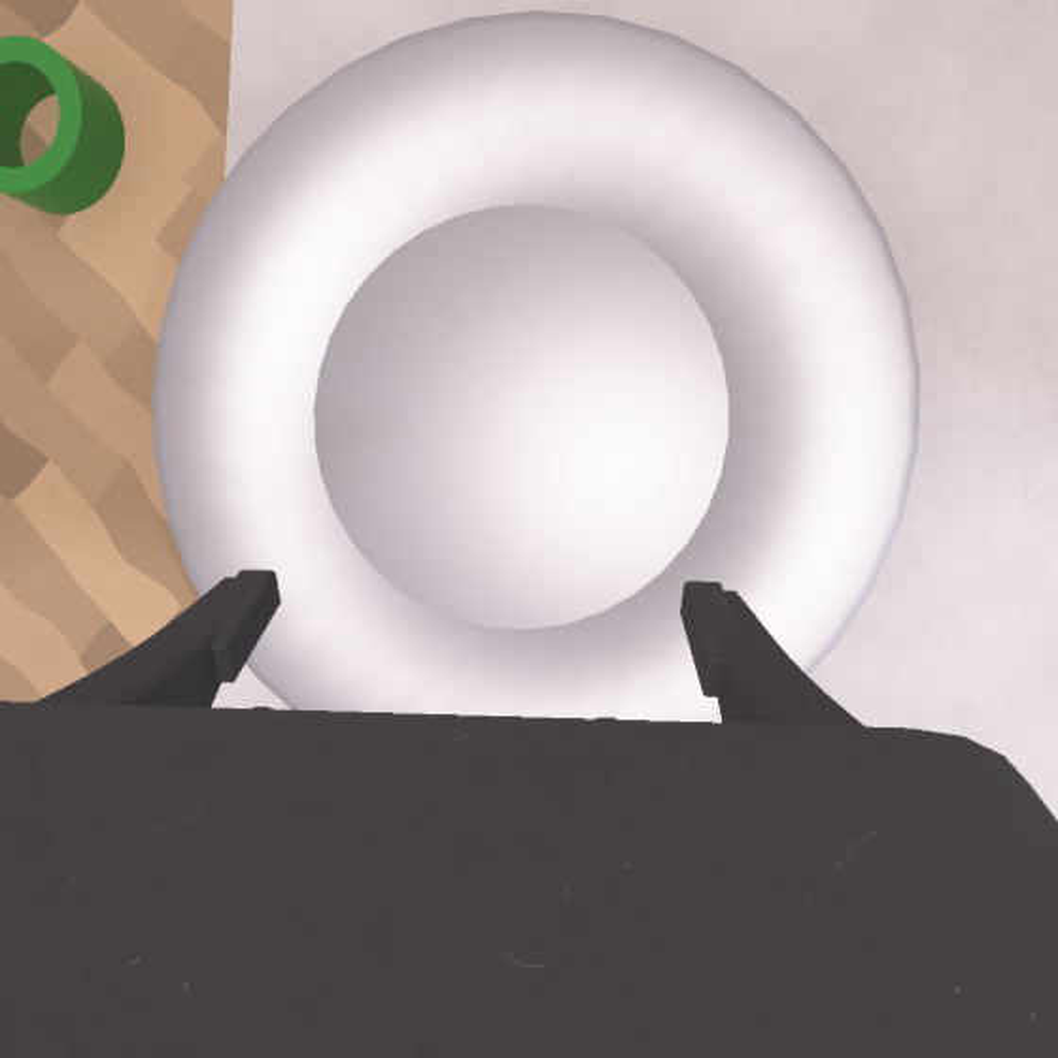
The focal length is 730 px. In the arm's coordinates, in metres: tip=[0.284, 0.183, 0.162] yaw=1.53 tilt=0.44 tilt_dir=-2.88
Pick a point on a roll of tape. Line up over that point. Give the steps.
Roll of tape: at (80, 136)
Spot straight below the gripper: (552, 544)
Offset right in the image ~ -0.148 m
Offset up in the image ~ 0.122 m
Image right, in the arm's axes = (cos(yaw), sin(yaw)) = (cos(1.53), sin(1.53)) = (0.041, 0.999)
Image up, in the arm's axes = (-sin(yaw), cos(yaw)) = (-0.999, 0.041)
Move = offset right * image right + offset up * image up = -0.148 * (0.041, 0.999) + 0.122 * (-0.999, 0.041) = (-0.128, -0.143) m
New position = tip + move = (0.284, 0.183) + (-0.128, -0.143) = (0.156, 0.040) m
Length of the move = sqrt((-0.128)**2 + (-0.143)**2) = 0.192 m
Lined up to begin with (within 0.02 m)? 0.192 >= 0.02, so no
